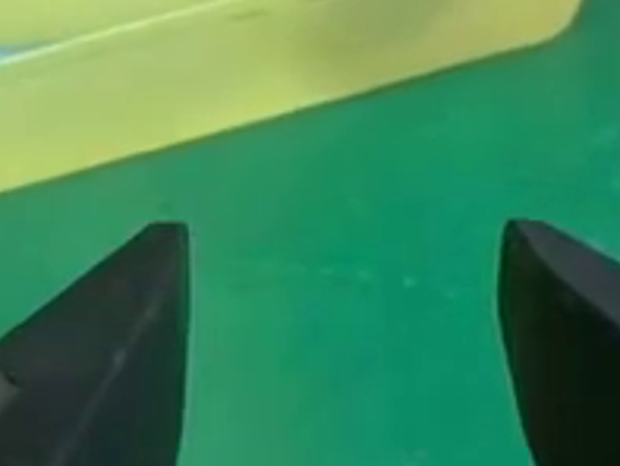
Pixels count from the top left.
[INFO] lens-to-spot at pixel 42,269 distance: 32 cm
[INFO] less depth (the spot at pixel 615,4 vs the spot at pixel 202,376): The spot at pixel 202,376
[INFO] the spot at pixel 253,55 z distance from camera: 31 cm
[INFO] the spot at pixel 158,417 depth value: 9 cm
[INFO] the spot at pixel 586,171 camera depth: 32 cm
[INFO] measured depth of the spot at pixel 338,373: 29 cm
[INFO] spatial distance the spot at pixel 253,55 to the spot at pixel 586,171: 11 cm
